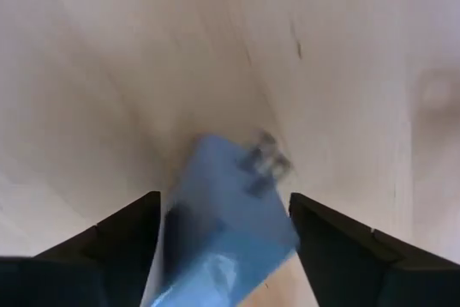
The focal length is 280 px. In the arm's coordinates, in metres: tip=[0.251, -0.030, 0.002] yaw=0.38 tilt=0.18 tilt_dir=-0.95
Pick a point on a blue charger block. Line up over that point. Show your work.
Blue charger block: pixel (232, 237)
Spot straight below the gripper: (223, 203)
Offset right in the image ≈ -0.001 m
Offset up in the image ≈ 0.012 m (measured parallel to the ground, though from here the point appears below the landing spot)
Image right, in the arm's axes = (cos(yaw), sin(yaw)) = (cos(0.38), sin(0.38)) = (0.929, 0.371)
Image up, in the arm's axes = (-sin(yaw), cos(yaw)) = (-0.371, 0.929)
Move = offset right * image right + offset up * image up = -0.001 * (0.929, 0.371) + 0.012 * (-0.371, 0.929) = (-0.005, 0.011) m
Goal = tip + move = (0.251, -0.030) + (-0.005, 0.011) = (0.246, -0.019) m
Distance to move = sqrt((-0.005)^2 + 0.011^2) = 0.012 m
Lined up before the move (within 0.02 m)? 0.012 < 0.02, so yes
